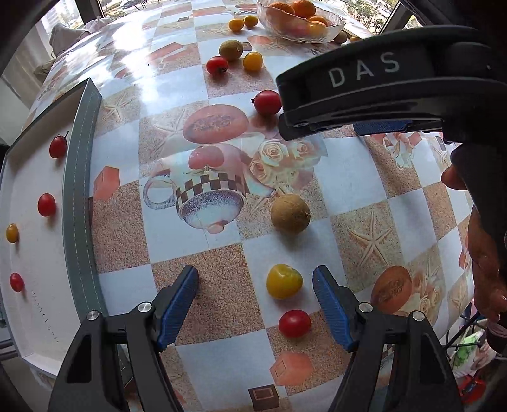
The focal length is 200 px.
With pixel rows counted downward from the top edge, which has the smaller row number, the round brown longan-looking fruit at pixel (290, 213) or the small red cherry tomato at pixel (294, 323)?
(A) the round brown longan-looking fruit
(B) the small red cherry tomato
A

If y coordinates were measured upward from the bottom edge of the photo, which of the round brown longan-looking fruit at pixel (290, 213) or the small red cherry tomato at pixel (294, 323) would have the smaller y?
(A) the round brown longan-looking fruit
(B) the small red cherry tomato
B

